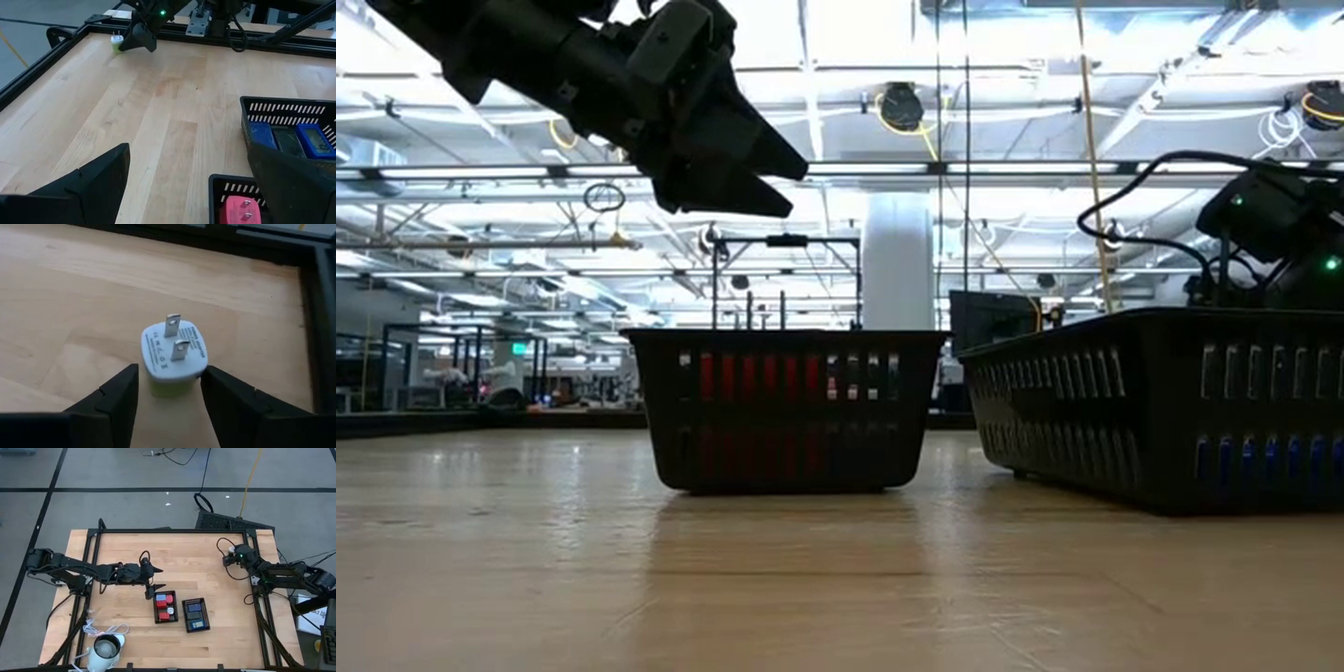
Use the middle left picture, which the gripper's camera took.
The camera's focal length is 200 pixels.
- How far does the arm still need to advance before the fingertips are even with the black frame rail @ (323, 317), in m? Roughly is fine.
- 0.03 metres
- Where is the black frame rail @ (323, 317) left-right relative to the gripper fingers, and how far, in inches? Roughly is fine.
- 4 inches to the right
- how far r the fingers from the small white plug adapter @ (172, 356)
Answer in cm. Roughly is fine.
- 3 centimetres
